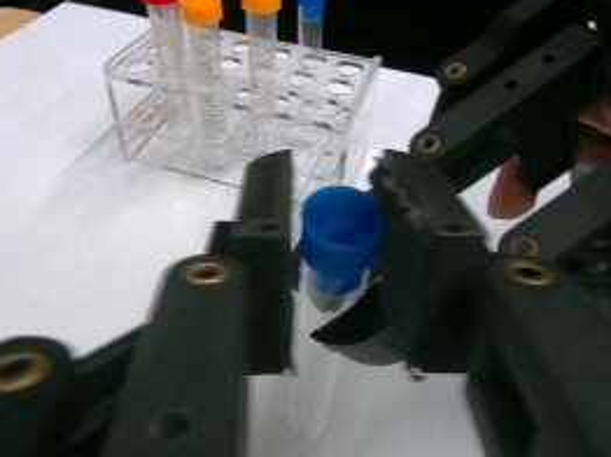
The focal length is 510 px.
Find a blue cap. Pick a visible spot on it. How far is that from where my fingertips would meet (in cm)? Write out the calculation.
Where the fingertips would meet: pixel (334, 187), depth ~ 11.2 cm
Blue cap: pixel (341, 213), depth ~ 10.5 cm
Forward = object depth - fingertip depth = 10.5 - 11.2 = -0.7 cm
Right of the fingertips ~ 0.1 cm
Down from the fingertips ~ 0.5 cm
Straight-line distance = sqrt(forward**2 + right**2 + down**2) = sqrt((-0.7)**2 + 0.1**2 + 0.5**2) = 0.9 cm
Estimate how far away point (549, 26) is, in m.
0.130
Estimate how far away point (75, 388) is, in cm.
5.9
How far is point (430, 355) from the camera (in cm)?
7.8
